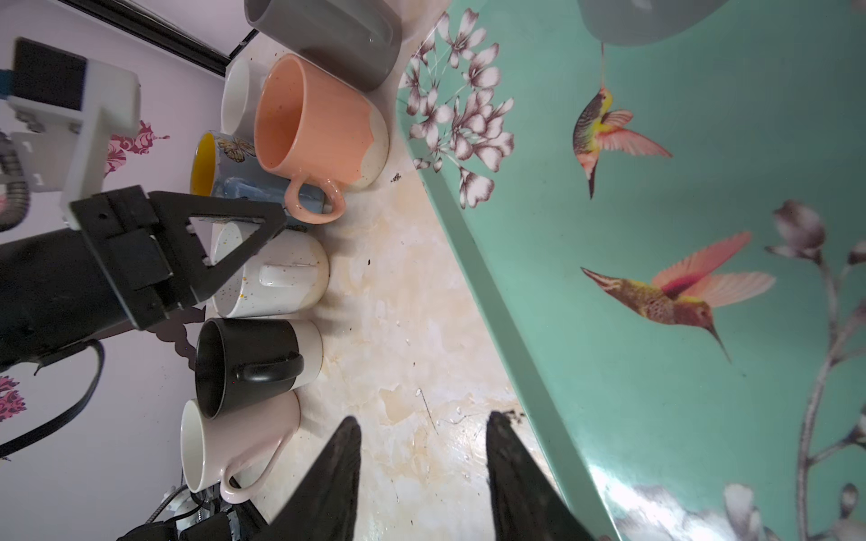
[request] gripper too close to the white speckled mug seen at [276, 276]. which way should it move sideways, left or right?
(A) right (B) left
[reply] A
[request] Lateral alignment with the grey mug seen at [328, 37]: which direction should the gripper move?
(A) right (B) left
[reply] B
[request] For reaching the white speckled mug seen at [276, 276], does the grey mug seen at [328, 37] go up or down in the picture?
(A) up (B) down
[reply] B
